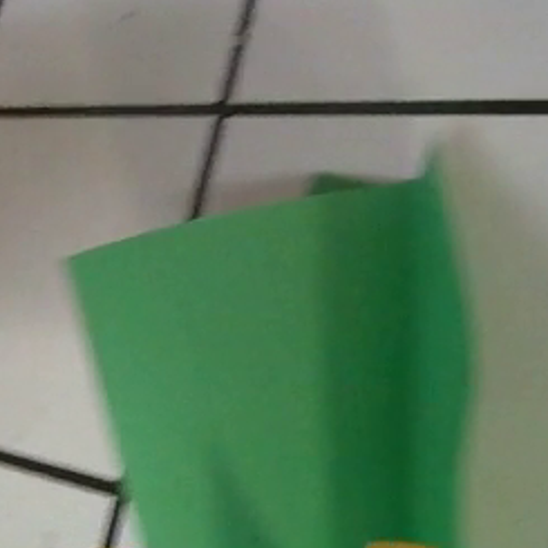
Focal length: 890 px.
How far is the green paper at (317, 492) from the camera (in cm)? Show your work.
Physical size ≈ 6.3 cm
Opposite edges: (147, 538), (458, 455)
Size in pixels = √((458 - 147)² + (538 - 455)²) = 322 px
Distance = focal length × physical size / size in pixels = 890 × 6.3 / 322 = 17.4 cm
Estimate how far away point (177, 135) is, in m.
0.24
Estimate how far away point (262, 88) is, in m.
0.23
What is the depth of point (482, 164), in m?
0.19
